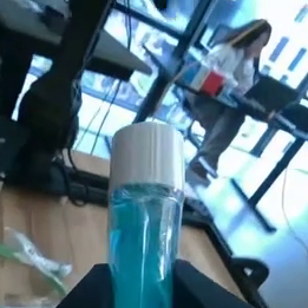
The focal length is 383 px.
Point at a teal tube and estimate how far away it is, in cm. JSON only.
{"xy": [138, 254], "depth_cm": 9.1}
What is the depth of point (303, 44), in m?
3.904
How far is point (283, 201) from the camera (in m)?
3.901
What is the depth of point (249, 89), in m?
2.657
